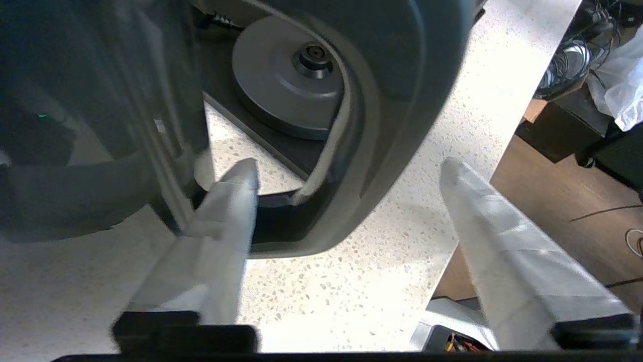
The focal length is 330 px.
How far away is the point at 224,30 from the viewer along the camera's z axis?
0.323 meters
